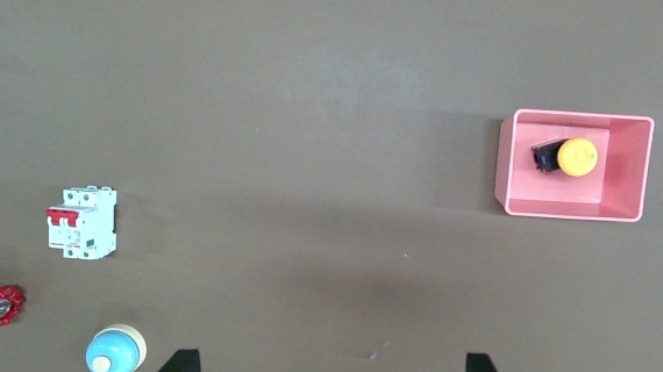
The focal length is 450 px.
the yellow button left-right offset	Right by 8.8in
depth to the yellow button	17.6in
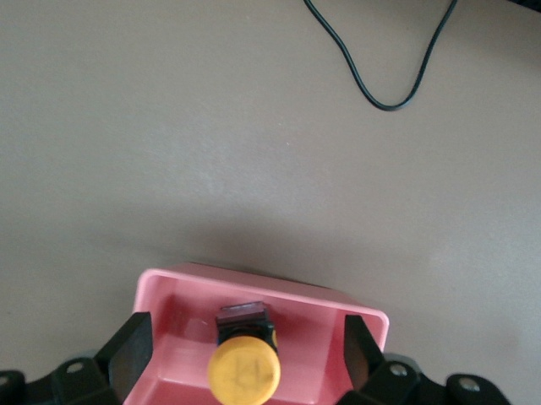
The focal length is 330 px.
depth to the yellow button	6.7in
